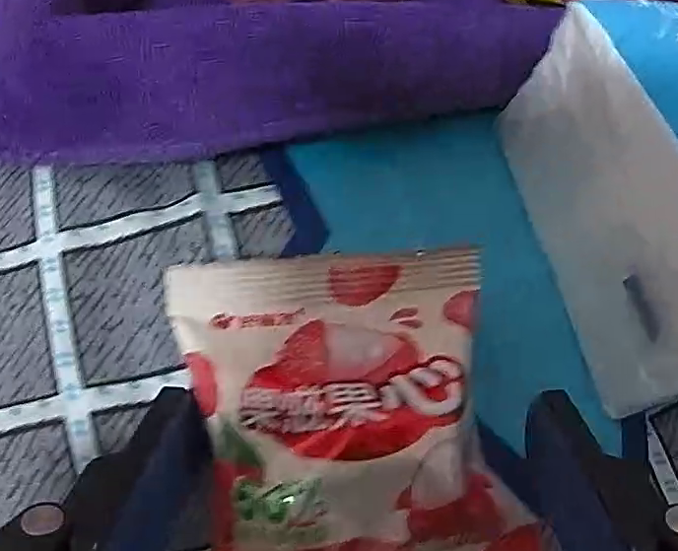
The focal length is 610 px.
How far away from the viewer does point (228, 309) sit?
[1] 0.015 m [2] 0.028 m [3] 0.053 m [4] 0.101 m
4

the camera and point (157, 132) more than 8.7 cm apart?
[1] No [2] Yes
2

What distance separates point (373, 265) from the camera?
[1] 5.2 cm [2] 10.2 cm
2

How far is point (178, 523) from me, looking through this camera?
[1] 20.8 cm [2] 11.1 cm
2

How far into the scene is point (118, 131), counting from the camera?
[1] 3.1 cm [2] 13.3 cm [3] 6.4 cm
2

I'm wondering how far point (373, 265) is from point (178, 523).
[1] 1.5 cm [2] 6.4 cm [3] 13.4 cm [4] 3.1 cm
2

